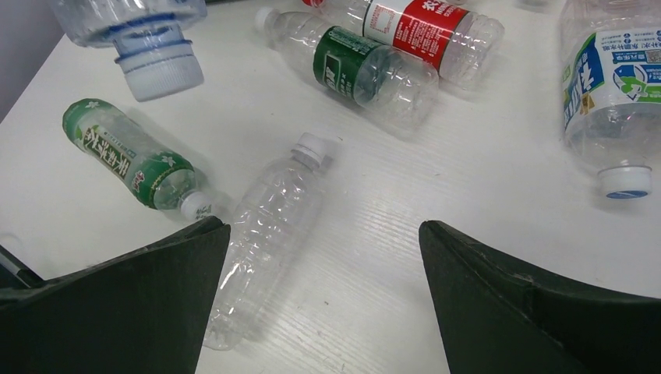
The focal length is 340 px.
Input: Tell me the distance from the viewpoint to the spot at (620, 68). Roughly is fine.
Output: 26 centimeters
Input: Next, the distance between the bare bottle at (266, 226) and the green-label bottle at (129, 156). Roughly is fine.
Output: 16 centimeters
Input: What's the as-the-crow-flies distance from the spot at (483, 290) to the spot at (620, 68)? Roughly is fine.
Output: 28 centimeters
